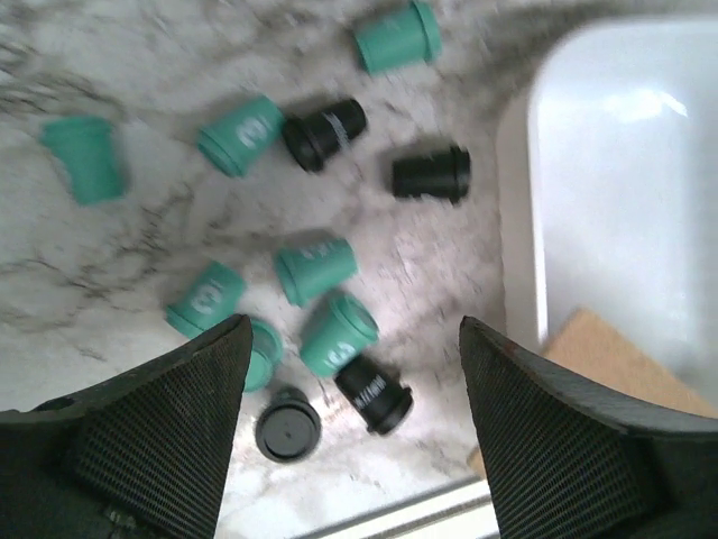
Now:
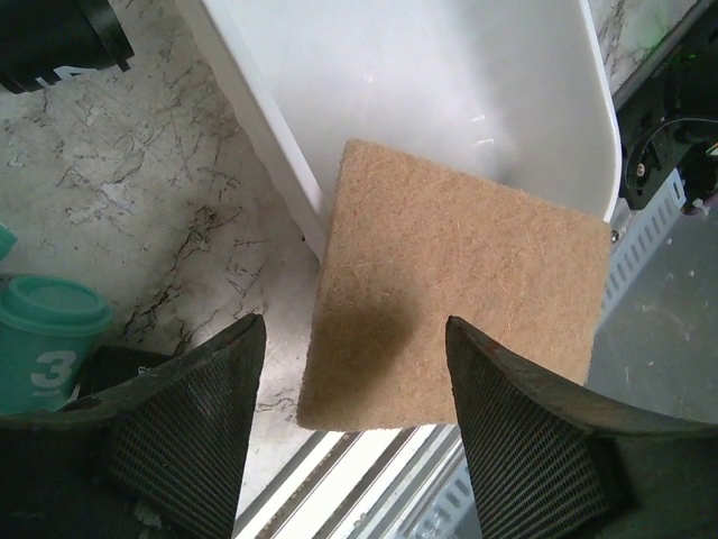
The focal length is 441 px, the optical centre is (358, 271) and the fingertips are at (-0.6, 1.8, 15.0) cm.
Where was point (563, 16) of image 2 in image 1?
out of view
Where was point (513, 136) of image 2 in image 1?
[707, 343]
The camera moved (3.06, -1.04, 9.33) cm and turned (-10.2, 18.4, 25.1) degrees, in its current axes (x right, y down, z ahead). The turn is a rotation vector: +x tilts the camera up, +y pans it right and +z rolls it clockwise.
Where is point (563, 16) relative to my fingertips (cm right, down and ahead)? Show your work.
Match in image 1: out of view, so can't triangulate
Depth ≈ 20.2 cm
Right of the camera ≈ 9.5 cm
Down from the camera ≈ -11.8 cm
Offset = (right, down, depth) - fingertips = (9.5, -11.8, 20.2) - (-0.6, 1.8, 15.0) = (10.1, -13.6, 5.2) cm
Would closing now pinch that exact spot? no
